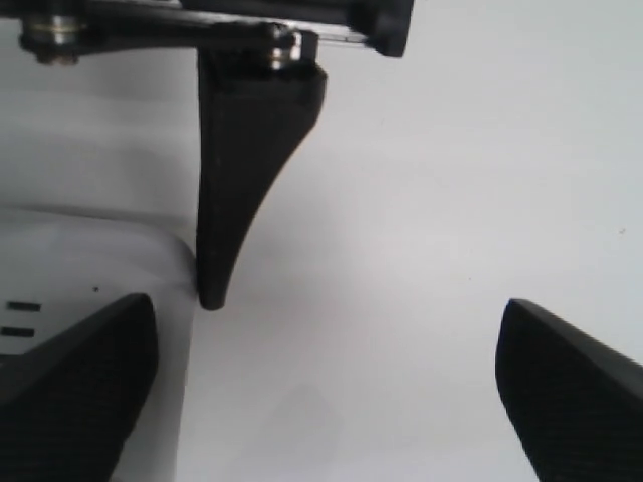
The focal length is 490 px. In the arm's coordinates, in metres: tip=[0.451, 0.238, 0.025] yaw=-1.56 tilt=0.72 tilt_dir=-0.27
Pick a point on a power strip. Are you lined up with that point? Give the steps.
Power strip: at (91, 272)
Going straight down, the gripper lands at: (286, 368)
Gap right in the picture ≈ -0.059 m
Gap up in the picture ≈ 0.022 m
Picture right, in the arm's axes = (cos(yaw), sin(yaw)) = (cos(-1.56), sin(-1.56)) = (0.011, -1.000)
Picture up, in the arm's axes = (-sin(yaw), cos(yaw)) = (1.000, 0.011)
Move = gap right · picture right + gap up · picture up = -0.059 · (0.011, -1.000) + 0.022 · (1.000, 0.011) = (0.021, 0.059) m
Target = tip + move = (0.451, 0.238) + (0.021, 0.059) = (0.472, 0.297) m
Distance to move = √(0.021² + 0.059²) = 0.063 m
Lined up (within 0.02 m)? 0.063 ≥ 0.02, so no
